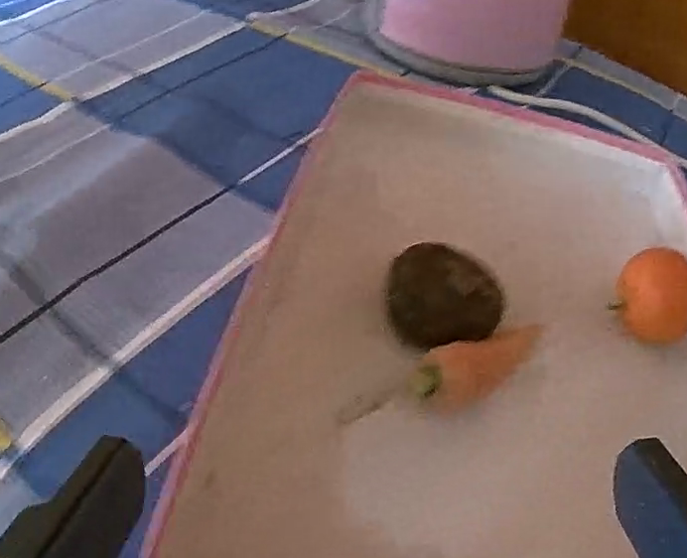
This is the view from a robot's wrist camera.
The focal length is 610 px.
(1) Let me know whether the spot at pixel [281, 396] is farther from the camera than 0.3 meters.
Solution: No.
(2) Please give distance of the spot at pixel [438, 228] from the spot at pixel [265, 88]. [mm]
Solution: 155
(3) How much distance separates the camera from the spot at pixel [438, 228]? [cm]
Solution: 27.4
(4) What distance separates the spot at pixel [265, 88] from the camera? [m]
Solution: 0.359
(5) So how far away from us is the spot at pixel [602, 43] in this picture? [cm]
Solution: 49.7
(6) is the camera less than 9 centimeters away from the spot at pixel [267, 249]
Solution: No.
